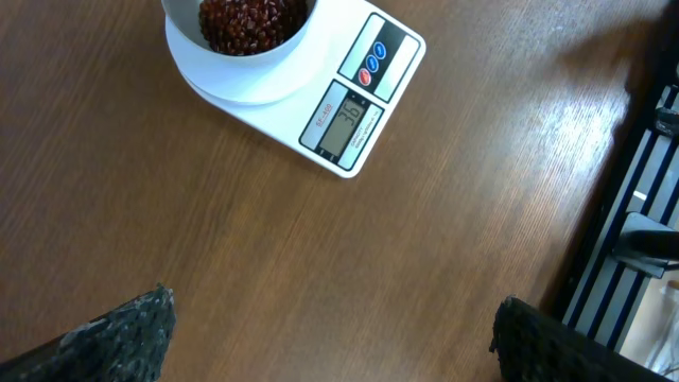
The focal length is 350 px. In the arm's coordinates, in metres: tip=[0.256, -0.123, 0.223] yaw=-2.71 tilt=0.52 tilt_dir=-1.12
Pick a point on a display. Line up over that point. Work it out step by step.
Display: at (342, 120)
Where the gripper would land: (341, 242)
Offset right in the picture ~ 0.000 m
Offset up in the picture ~ 0.113 m
Picture right, in the arm's axes = (cos(yaw), sin(yaw)) = (cos(-2.71), sin(-2.71)) = (-0.908, -0.418)
Picture up, in the arm's axes = (-sin(yaw), cos(yaw)) = (0.418, -0.908)
Move = offset right * picture right + offset up * picture up = 0.000 * (-0.908, -0.418) + 0.113 * (0.418, -0.908) = (0.047, -0.103) m
Target = tip + move = (0.256, -0.123) + (0.047, -0.103) = (0.303, -0.226) m
Length of the move = sqrt(0.047**2 + (-0.103)**2) = 0.113 m
Already lined up (within 0.02 m)? 0.113 >= 0.02, so no
